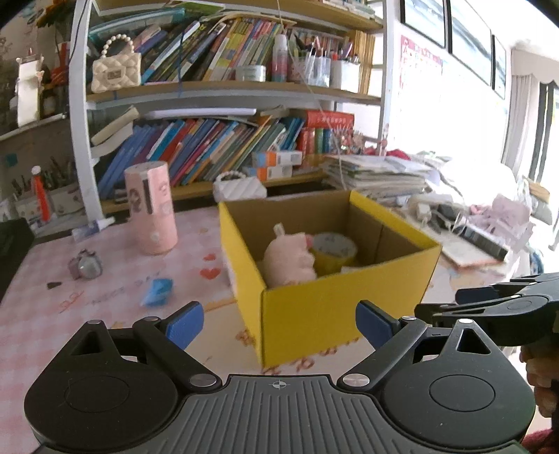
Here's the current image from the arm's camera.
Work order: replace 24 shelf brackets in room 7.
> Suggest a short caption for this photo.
Robot gripper facing an open box on a cluttered desk
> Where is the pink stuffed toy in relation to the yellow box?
The pink stuffed toy is inside the yellow box.
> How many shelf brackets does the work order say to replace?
24 shelf brackets
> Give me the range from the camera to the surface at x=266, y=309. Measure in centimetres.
22 cm
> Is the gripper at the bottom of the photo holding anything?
No, it is holding nothing.
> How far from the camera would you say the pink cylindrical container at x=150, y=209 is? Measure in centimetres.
41 cm
